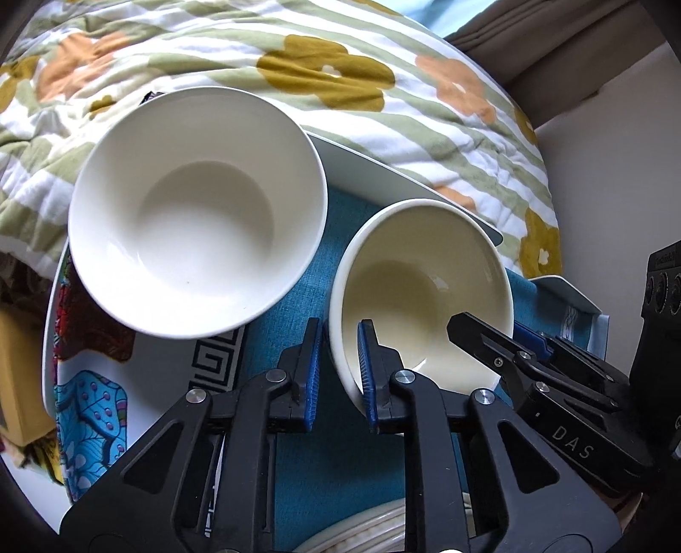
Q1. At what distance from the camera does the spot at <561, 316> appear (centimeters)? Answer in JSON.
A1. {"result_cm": 26.0}

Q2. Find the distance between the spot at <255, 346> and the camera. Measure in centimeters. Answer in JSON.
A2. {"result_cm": 13.1}

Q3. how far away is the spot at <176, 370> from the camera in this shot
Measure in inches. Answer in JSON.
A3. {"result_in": 4.4}

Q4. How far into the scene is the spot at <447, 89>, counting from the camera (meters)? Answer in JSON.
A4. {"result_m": 0.551}

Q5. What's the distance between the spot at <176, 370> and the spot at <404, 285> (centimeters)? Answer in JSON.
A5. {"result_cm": 14.1}

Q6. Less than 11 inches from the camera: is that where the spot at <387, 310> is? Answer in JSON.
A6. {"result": true}

